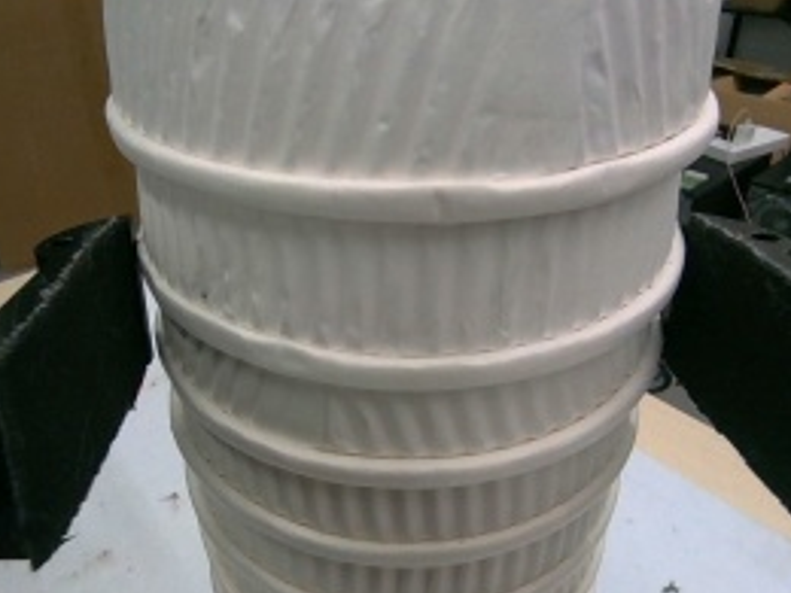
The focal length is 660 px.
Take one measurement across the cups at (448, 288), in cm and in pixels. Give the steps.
True size ≈ 6.0 cm
Opposite edges: (150, 288), (673, 288)
Size in pixels = 673 - 150 = 523 px
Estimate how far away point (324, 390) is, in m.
0.068
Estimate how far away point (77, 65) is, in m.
1.769
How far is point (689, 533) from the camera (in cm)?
36.8
